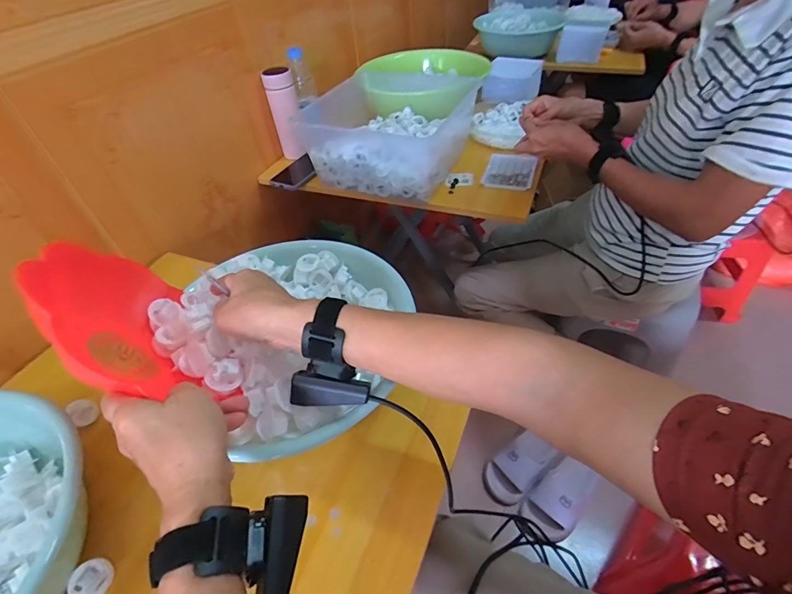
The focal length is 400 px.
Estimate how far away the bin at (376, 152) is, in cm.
85.7
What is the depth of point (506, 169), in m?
0.81
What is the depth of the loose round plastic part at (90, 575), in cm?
36.6
